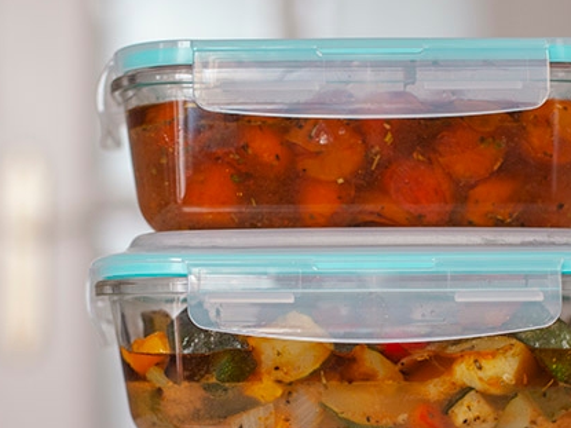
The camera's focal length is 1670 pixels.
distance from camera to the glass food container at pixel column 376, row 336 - 0.598 meters
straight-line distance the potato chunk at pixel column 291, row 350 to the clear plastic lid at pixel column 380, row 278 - 0.041 meters
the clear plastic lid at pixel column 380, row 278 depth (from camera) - 0.600 meters
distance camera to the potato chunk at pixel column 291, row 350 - 0.597 meters
